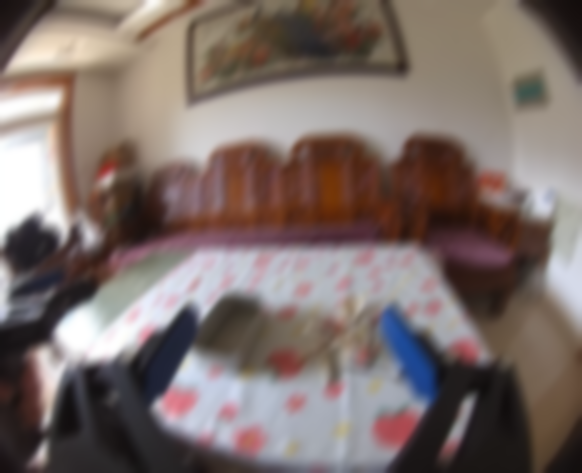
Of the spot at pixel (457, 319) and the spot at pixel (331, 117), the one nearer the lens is the spot at pixel (457, 319).
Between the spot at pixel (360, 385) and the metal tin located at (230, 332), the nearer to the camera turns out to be the spot at pixel (360, 385).
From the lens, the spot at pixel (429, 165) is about 1.294 m away.
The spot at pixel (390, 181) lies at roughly 1.461 m from the camera.
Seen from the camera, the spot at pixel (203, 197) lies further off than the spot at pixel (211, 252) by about 0.733 m.
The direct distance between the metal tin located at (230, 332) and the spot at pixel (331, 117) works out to 1.511 m.
